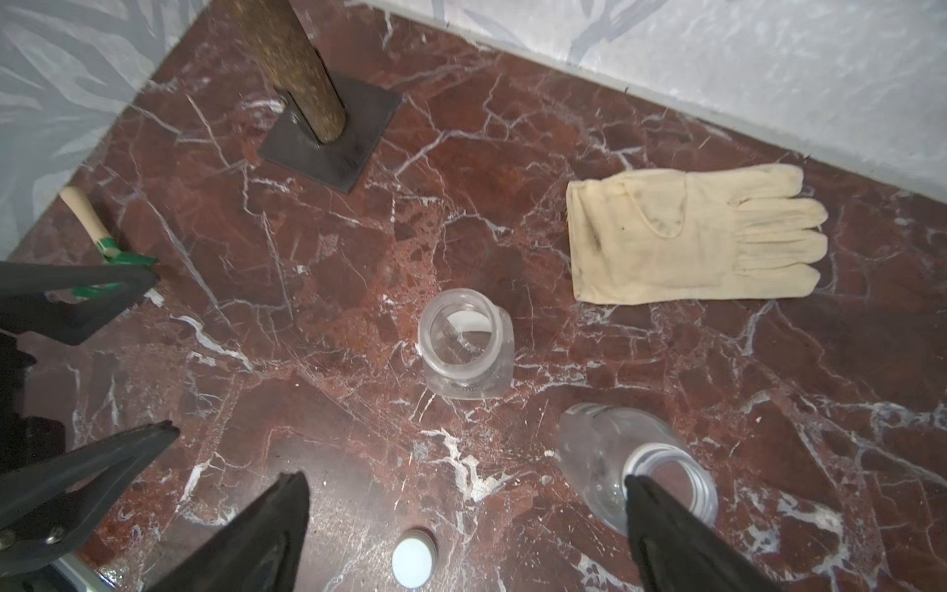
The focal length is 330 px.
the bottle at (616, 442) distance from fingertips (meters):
0.15
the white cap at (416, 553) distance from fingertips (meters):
0.27
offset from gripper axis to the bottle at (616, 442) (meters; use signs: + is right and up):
0.09, -0.08
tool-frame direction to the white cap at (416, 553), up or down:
down
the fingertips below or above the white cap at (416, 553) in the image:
above
